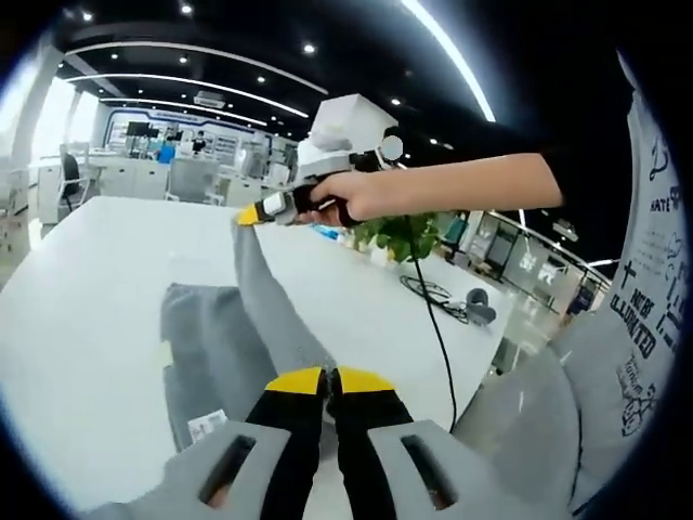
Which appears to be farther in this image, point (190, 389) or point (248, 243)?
point (248, 243)

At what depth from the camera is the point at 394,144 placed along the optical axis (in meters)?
1.67

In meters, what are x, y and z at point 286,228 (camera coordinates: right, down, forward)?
(-0.238, -0.167, 1.026)

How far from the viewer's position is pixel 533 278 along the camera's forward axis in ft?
13.57

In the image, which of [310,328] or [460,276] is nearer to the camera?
[310,328]

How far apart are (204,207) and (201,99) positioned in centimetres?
592.4

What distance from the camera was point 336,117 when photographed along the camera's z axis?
3.35 meters

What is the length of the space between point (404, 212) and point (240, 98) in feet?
20.99

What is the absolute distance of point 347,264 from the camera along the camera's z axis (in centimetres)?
81.8

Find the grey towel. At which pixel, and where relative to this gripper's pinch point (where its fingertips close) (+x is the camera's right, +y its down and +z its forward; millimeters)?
(232, 347), offset (-150, 68, 167)

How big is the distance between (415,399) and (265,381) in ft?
0.76

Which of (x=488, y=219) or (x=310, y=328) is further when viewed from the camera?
(x=488, y=219)

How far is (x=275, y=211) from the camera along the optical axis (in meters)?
0.29

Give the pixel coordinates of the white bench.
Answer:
(87,293)

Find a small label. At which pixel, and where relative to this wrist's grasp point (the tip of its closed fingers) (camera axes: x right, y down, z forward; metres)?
(206, 425), offset (-0.137, 0.119, 0.044)

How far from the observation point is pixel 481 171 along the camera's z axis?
196mm

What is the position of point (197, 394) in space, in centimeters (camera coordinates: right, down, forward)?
(-16.2, 14.9, 19.6)

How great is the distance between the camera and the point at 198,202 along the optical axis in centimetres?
204.9

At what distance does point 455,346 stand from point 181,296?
0.62m

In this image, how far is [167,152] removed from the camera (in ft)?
7.48
